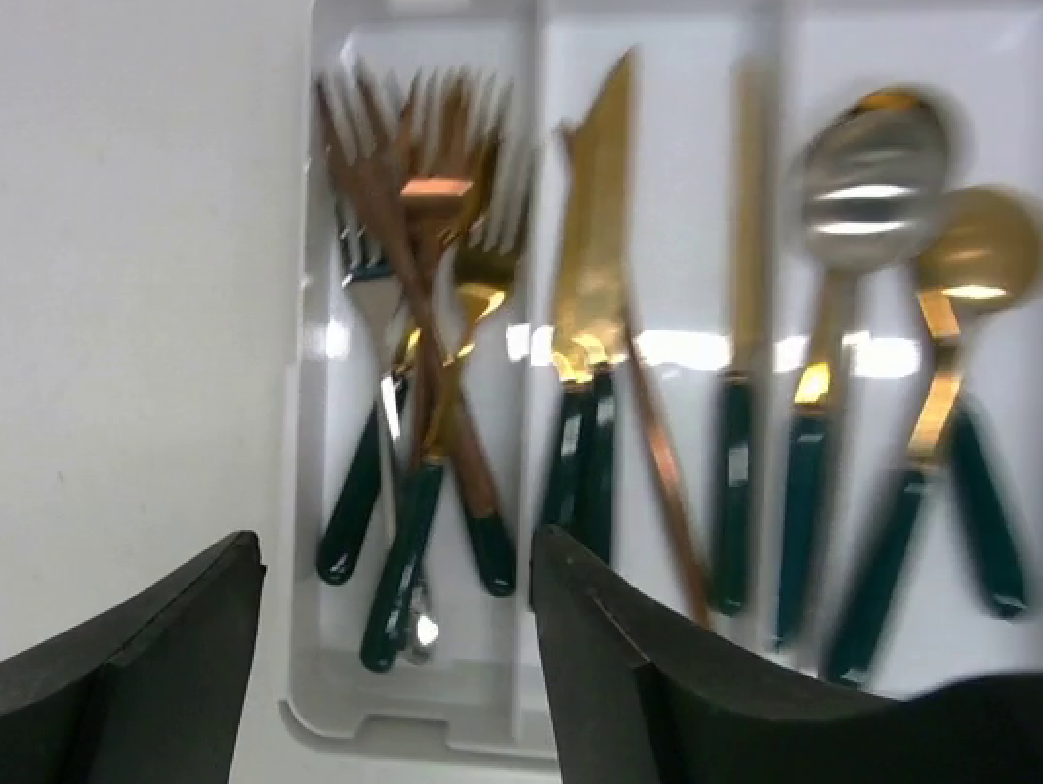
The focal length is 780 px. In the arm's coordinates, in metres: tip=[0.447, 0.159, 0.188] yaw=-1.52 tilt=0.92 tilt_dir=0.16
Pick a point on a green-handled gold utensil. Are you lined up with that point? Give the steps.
Green-handled gold utensil: at (981, 264)
Spot straight below the gripper: (464, 513)
Gap right in the image ≈ 0.174 m
Gap up in the image ≈ 0.080 m
Image right, in the arm's axes = (cos(yaw), sin(yaw)) = (cos(-1.52), sin(-1.52)) = (0.051, -0.999)
Image up, in the arm's axes = (-sin(yaw), cos(yaw)) = (0.999, 0.051)
Move = gap right * image right + gap up * image up = 0.174 * (0.051, -0.999) + 0.080 * (0.999, 0.051) = (0.089, -0.170) m
Goal = tip + move = (0.447, 0.159) + (0.089, -0.170) = (0.536, -0.011) m
Distance to move = sqrt(0.089^2 + (-0.170)^2) = 0.192 m
Lined up (within 0.02 m)? 0.192 >= 0.02, so no
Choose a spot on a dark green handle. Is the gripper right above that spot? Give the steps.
Dark green handle: at (987, 522)
Spot straight below the gripper: (464, 513)
Gap right in the image ≈ 0.177 m
Gap up in the image ≈ -0.005 m
Image right, in the arm's axes = (cos(yaw), sin(yaw)) = (cos(-1.52), sin(-1.52)) = (0.051, -0.999)
Image up, in the arm's axes = (-sin(yaw), cos(yaw)) = (0.999, 0.051)
Move = gap right * image right + gap up * image up = 0.177 * (0.051, -0.999) + (-0.005) * (0.999, 0.051) = (0.004, -0.177) m
Goal = tip + move = (0.447, 0.159) + (0.004, -0.177) = (0.451, -0.018) m
Distance to move = sqrt(0.004^2 + (-0.177)^2) = 0.177 m
Lined up (within 0.02 m)? 0.177 >= 0.02, so no
